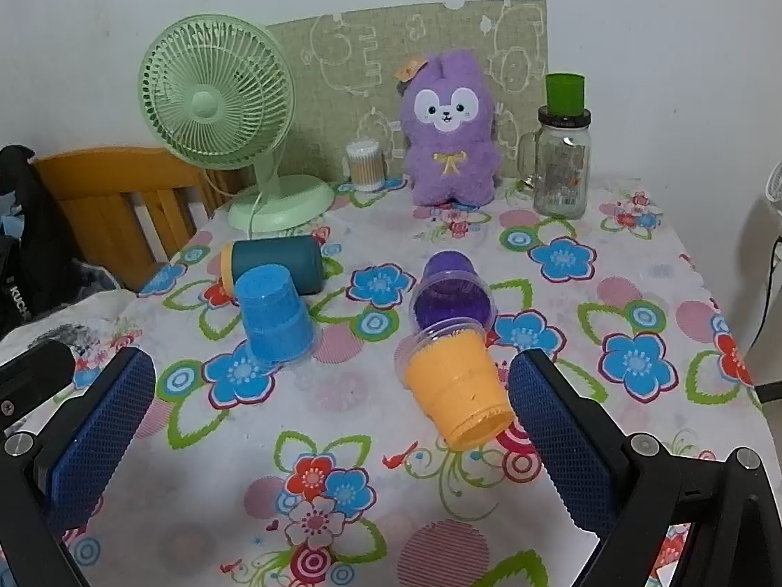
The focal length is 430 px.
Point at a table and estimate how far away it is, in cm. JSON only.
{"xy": [474, 576], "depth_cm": 19.2}
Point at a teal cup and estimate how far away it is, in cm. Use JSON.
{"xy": [275, 272], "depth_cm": 39.4}
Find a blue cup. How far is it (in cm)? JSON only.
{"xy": [275, 314], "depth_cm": 37.4}
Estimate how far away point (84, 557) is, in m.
0.222
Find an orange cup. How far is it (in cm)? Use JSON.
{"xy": [460, 395], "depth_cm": 26.7}
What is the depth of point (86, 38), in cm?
74.7
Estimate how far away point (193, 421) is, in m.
0.348
